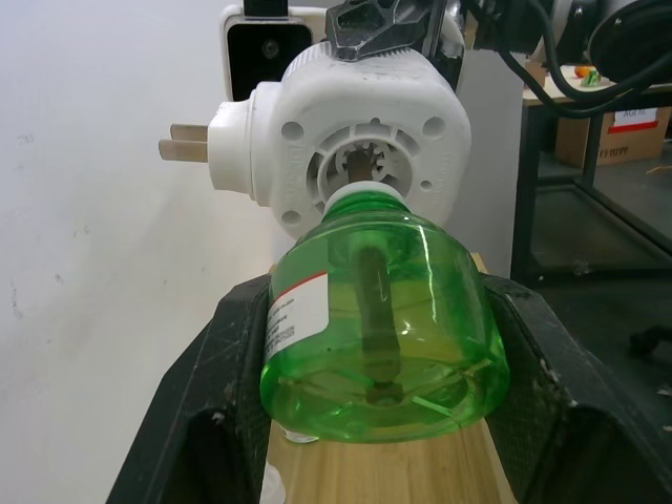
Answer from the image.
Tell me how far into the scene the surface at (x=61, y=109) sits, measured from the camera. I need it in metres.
Depth: 0.248 m.
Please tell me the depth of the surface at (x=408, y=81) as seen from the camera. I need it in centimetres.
Maybe 10.0 cm.
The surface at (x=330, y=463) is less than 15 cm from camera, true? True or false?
false
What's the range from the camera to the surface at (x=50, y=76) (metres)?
Around 0.242 m.
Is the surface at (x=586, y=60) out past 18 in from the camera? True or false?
false
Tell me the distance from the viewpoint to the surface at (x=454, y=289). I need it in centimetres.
The surface at (x=454, y=289) sits about 6.8 cm away.
